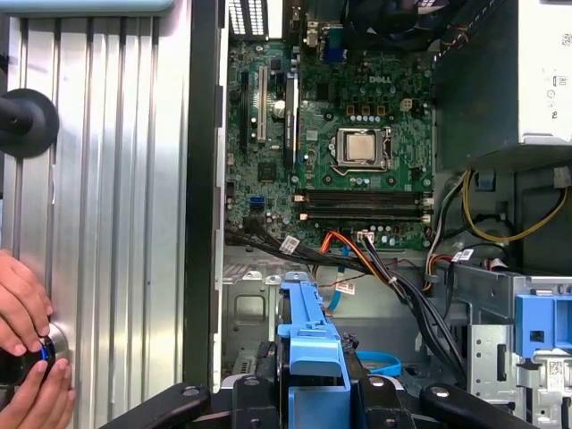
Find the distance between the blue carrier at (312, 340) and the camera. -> 13.0 cm
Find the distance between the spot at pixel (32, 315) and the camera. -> 39.2 cm
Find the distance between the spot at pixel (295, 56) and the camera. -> 35.9 cm
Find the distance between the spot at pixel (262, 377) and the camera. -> 11.9 cm
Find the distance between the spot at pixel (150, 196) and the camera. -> 43.1 cm
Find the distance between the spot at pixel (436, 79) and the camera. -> 42.7 cm
